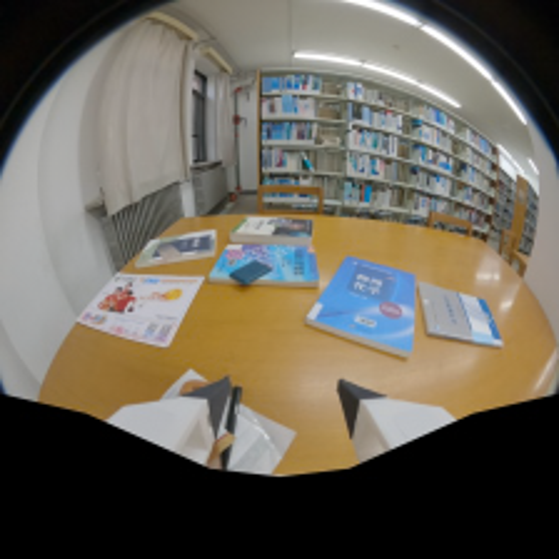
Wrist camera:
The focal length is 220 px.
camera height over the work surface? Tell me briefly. The camera is at 0.288 m.
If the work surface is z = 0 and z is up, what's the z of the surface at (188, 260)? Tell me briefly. Its height is 0.000 m.
